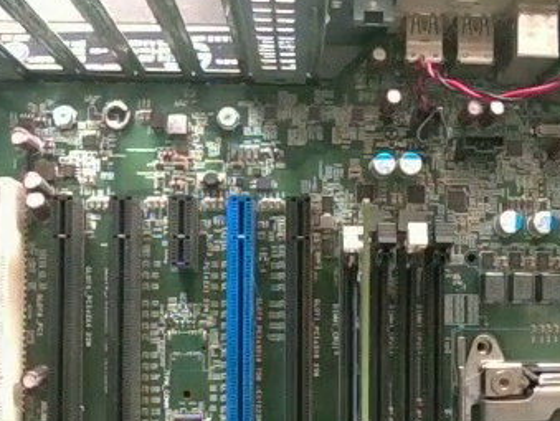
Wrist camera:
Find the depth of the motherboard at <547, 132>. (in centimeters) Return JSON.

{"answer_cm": 23.6}

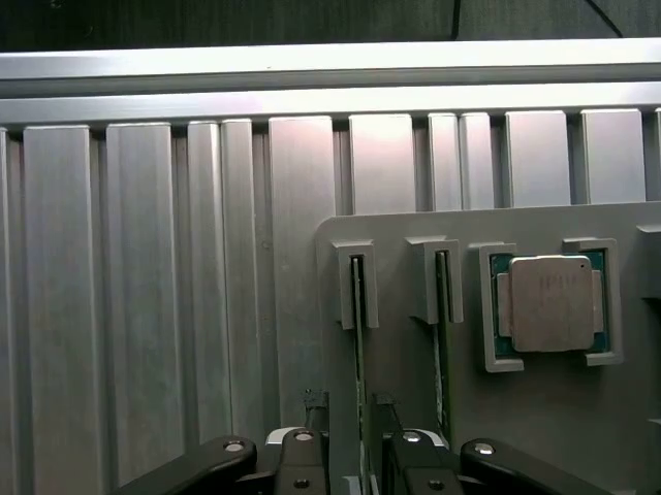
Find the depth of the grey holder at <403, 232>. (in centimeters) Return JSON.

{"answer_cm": 19.5}

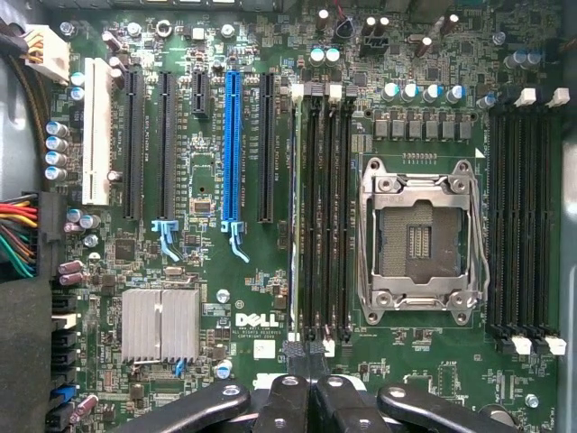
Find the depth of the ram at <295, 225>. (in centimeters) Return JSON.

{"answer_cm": 21.7}

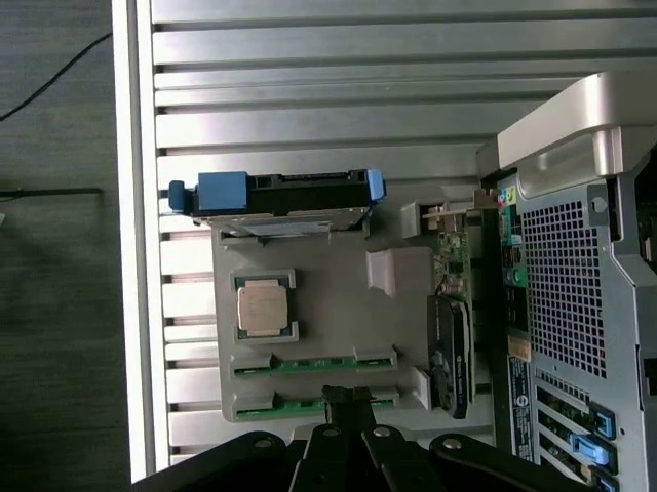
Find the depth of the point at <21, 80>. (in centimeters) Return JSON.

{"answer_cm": 124.1}

